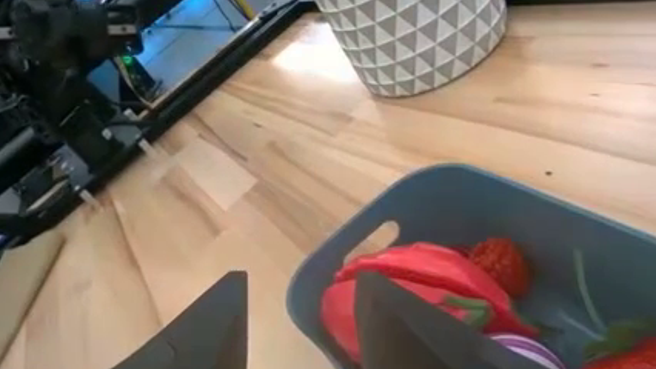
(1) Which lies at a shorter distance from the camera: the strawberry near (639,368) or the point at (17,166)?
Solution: strawberry near (639,368)
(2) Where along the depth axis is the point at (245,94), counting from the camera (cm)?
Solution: 62.9
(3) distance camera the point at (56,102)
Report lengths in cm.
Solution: 61.0
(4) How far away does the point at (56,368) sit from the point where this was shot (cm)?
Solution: 38.4
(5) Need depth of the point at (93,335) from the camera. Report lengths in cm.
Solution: 39.3
